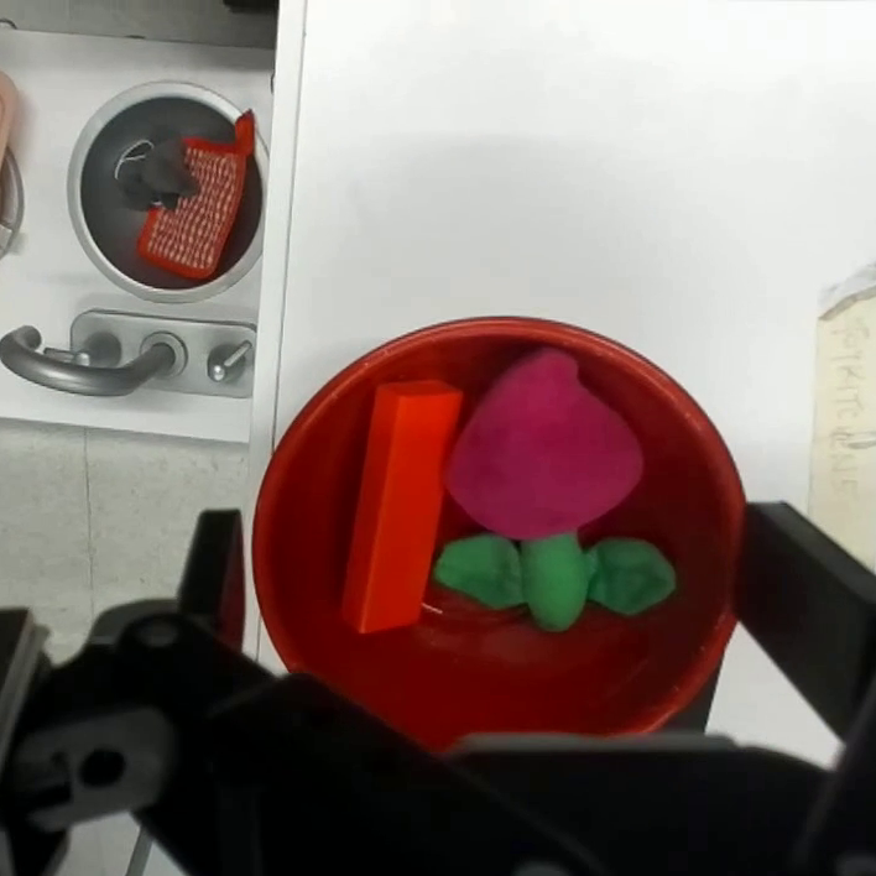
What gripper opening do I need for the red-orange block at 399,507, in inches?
Around 1.2 inches
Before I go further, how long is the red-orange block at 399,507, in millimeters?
Around 92 millimeters
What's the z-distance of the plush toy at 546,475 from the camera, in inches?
Around 11.9 inches
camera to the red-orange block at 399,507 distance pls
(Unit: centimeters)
Around 31.8 centimeters
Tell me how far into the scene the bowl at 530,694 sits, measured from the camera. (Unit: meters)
Around 0.319 meters
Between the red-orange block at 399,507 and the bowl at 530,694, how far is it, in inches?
Around 3.2 inches
